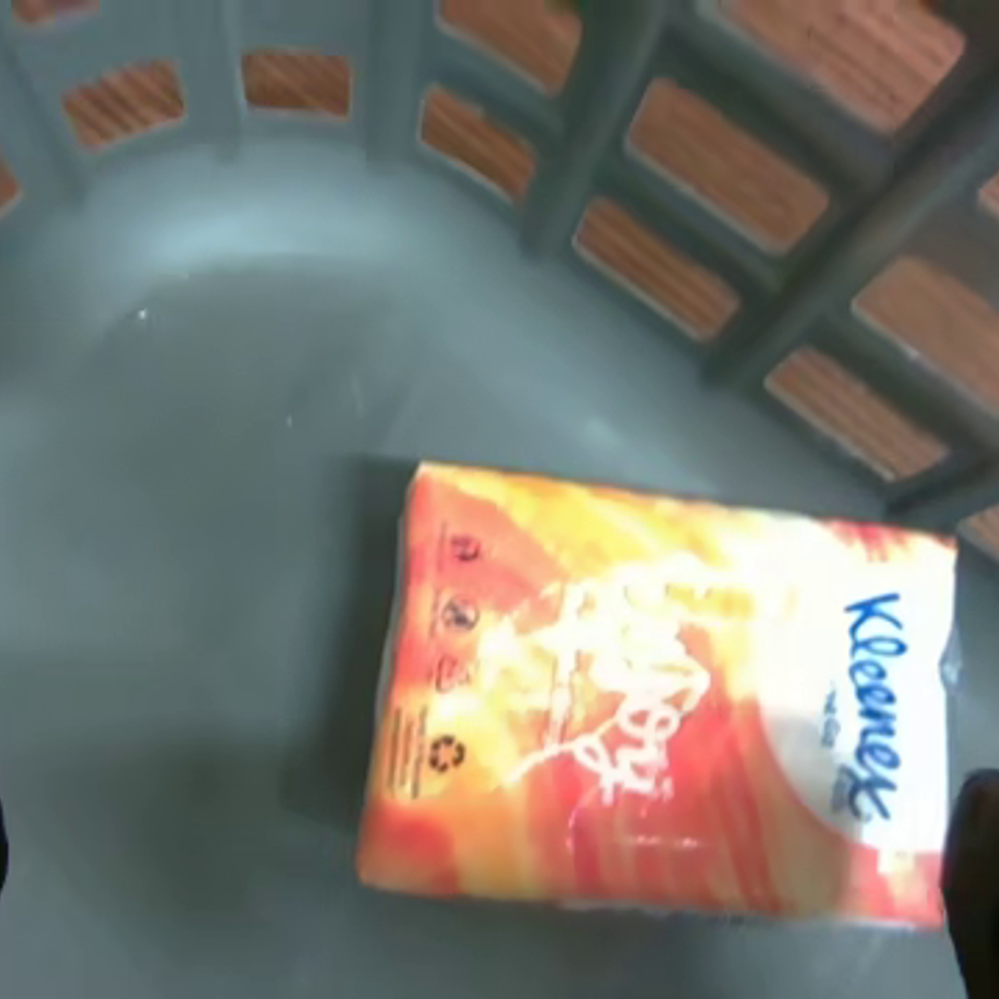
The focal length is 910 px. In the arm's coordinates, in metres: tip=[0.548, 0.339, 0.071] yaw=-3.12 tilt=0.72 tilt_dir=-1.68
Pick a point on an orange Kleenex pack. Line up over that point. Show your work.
Orange Kleenex pack: pixel (664, 697)
Where the gripper would land: (443, 816)
Offset right in the image ≈ 0.025 m
Offset up in the image ≈ 0.013 m
Image right, in the arm's axes = (cos(yaw), sin(yaw)) = (cos(-3.12), sin(-3.12)) = (-1.000, -0.022)
Image up, in the arm's axes = (-sin(yaw), cos(yaw)) = (0.022, -1.000)
Move = offset right × image right + offset up × image up = 0.025 × (-1.000, -0.022) + 0.013 × (0.022, -1.000) = (-0.025, -0.014) m
Target = tip + move = (0.548, 0.339) + (-0.025, -0.014) = (0.523, 0.325) m
Length of the move = √((-0.025)² + (-0.014)²) = 0.029 m
Lined up before moving (within 0.02 m)? 0.029 ≥ 0.02, so no
